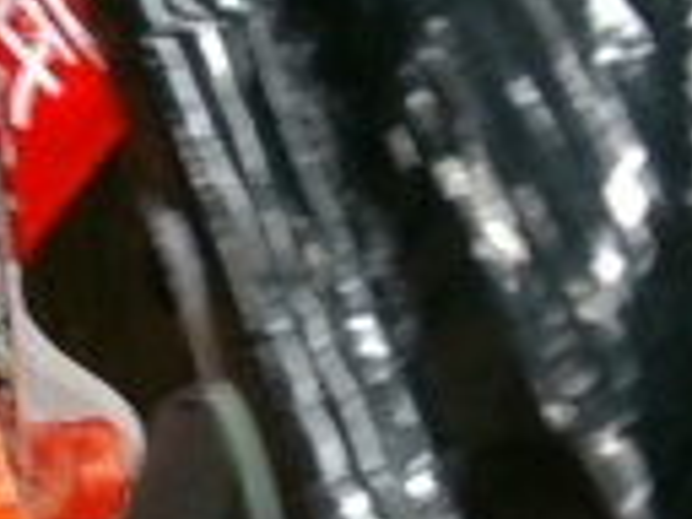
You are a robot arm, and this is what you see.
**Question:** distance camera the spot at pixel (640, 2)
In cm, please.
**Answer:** 6.4

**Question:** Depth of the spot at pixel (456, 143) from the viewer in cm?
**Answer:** 6.4

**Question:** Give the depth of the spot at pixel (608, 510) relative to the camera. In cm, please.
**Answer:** 6.1

